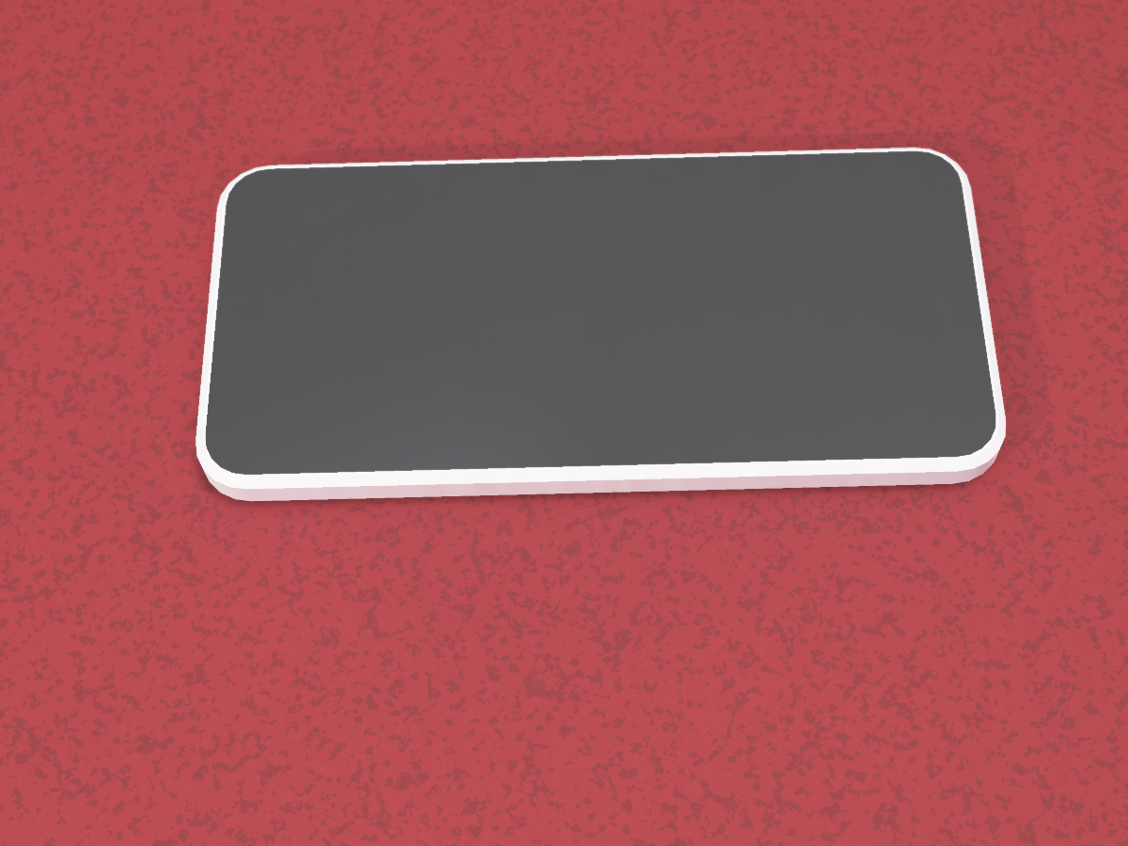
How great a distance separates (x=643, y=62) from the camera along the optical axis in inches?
13.84

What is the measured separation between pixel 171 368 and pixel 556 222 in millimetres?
76

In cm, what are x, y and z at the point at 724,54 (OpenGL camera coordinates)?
(3.2, 7.5, -35.2)

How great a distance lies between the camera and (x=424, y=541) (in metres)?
0.30

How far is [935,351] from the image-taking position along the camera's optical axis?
310 millimetres

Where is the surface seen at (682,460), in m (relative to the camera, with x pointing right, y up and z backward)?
(0.021, -0.006, -0.301)

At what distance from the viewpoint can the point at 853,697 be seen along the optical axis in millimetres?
289

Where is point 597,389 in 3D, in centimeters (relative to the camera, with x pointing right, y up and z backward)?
(0.6, 0.6, -30.8)

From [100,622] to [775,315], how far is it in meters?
0.13

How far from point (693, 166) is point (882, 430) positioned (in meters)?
0.06

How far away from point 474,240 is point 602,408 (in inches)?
1.68

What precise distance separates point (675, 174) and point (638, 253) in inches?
0.75

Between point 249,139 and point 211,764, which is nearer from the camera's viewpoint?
point 211,764

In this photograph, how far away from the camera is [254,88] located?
1.152ft

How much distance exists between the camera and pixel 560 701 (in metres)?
0.29

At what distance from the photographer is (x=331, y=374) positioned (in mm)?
310

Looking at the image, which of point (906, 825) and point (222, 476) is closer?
point (906, 825)

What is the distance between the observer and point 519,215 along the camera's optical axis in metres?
0.33

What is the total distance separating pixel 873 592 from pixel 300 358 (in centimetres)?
10.9

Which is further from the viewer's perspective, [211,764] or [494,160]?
[494,160]

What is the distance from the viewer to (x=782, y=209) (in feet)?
1.06

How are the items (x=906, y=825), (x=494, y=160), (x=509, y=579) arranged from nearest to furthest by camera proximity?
1. (x=906, y=825)
2. (x=509, y=579)
3. (x=494, y=160)

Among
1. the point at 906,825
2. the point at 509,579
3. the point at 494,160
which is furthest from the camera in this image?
the point at 494,160
